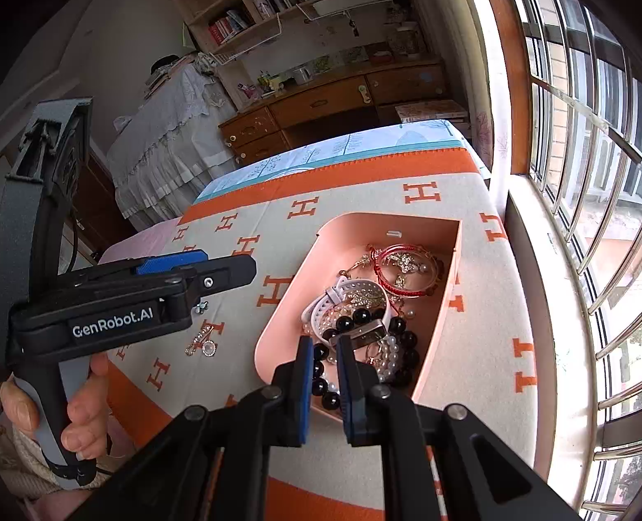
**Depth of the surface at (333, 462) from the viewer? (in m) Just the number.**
0.148

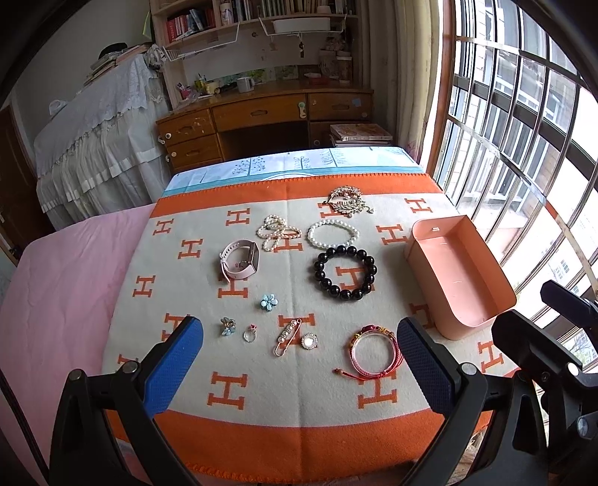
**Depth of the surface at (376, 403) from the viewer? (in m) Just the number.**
0.205

